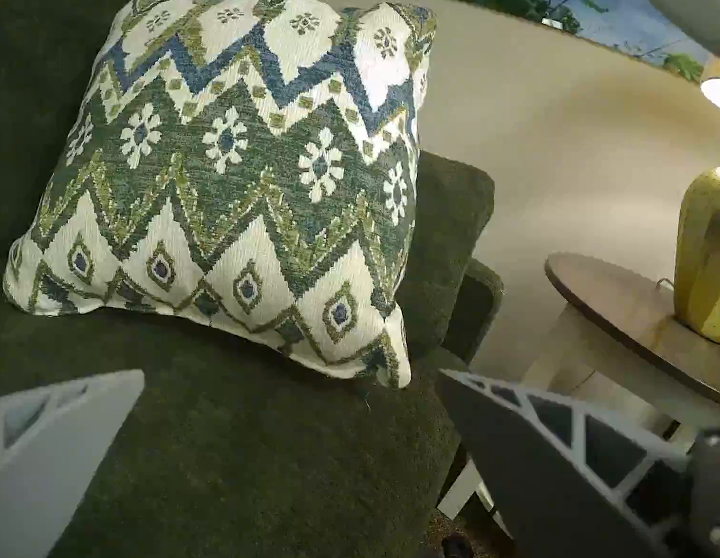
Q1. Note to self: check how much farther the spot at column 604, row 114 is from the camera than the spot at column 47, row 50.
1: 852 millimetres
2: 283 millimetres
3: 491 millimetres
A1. 1

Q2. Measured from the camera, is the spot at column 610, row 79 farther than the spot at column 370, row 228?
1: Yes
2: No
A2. 1

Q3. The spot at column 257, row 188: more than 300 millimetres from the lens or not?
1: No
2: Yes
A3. 2

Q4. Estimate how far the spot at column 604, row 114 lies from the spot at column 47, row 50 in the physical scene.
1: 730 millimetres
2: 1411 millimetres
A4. 2

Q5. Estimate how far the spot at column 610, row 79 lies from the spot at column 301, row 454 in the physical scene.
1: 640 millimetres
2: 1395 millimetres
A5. 2

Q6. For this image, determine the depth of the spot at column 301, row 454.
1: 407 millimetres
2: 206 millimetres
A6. 1

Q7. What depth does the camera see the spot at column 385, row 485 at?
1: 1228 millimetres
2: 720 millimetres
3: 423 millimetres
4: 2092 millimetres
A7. 3

